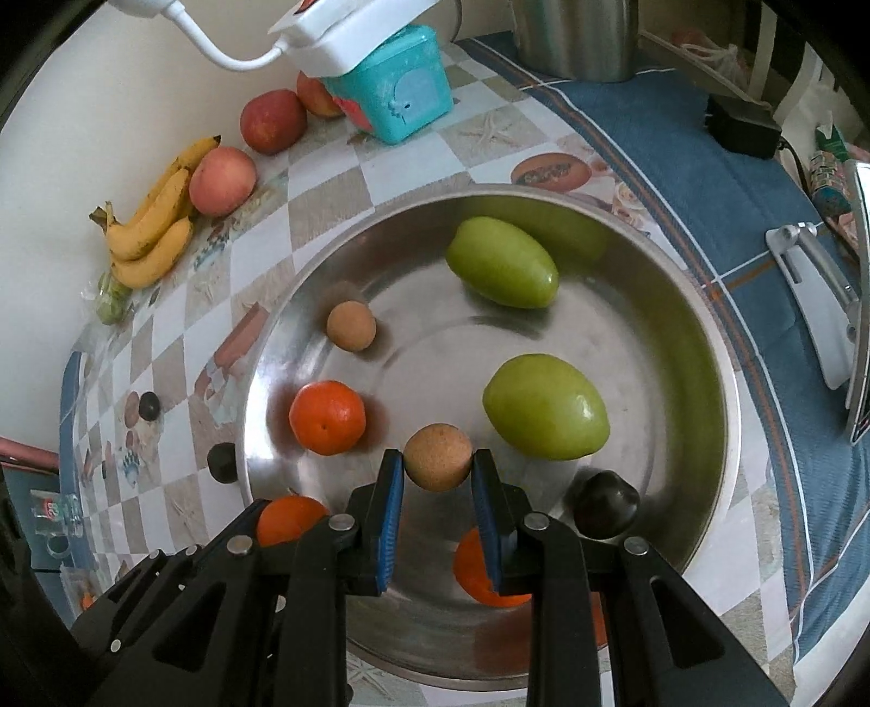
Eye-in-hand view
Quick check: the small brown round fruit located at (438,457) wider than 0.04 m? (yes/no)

no

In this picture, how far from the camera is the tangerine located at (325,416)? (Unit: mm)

146 mm

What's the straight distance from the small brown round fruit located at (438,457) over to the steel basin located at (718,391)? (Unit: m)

0.116 m

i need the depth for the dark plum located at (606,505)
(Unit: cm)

11.0 cm

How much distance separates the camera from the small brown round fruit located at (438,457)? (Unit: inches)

4.5 in

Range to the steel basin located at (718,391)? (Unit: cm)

9.7 cm

